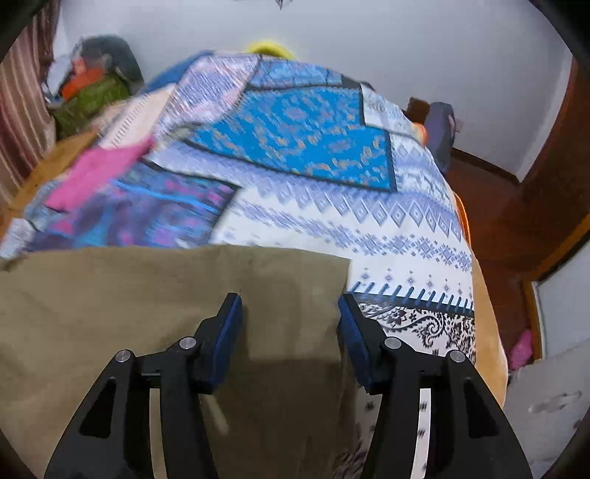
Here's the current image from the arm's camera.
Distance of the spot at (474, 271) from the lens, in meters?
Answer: approximately 0.172 meters
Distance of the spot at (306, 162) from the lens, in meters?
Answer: approximately 0.232 meters
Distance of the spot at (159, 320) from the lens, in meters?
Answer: approximately 0.107 meters
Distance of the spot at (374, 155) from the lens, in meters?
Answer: approximately 0.238 meters
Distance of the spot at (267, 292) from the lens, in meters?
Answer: approximately 0.124 meters
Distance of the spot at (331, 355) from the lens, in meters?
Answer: approximately 0.109 meters
